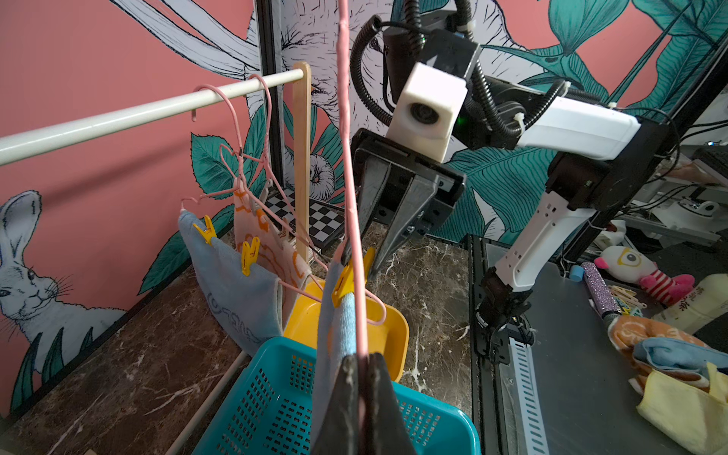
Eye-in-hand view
<question>I want to know how far the spot at pixel x=113, y=242 is from the camera. Report lengths in centimetres. Round it. Say it as you would aloud.</question>
<answer>fifty-one centimetres</answer>
<question>From where this photo was taken, how far away is the spot at pixel x=323, y=234, in centimetres? Round it. Say it as you would aloud.</question>
<answer>seventy-six centimetres</answer>
<question>Is the spot at pixel x=298, y=405 farther from the camera than the spot at pixel x=99, y=130, or is it the other way around?</question>
<answer>the spot at pixel x=298, y=405</answer>
